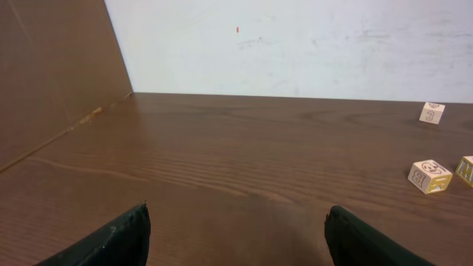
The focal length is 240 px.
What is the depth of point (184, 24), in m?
0.60
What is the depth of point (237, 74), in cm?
62.3
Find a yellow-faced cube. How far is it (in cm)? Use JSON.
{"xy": [429, 176], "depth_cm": 29.7}
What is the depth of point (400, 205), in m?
0.30
